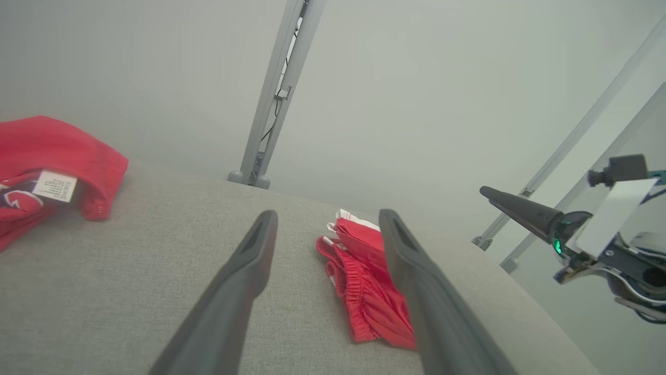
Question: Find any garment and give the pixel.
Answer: x=367, y=282

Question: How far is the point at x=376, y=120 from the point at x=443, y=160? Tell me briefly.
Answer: About 292 millimeters, straight-line.

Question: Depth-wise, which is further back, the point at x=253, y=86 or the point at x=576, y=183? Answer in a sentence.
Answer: The farther one is the point at x=576, y=183.

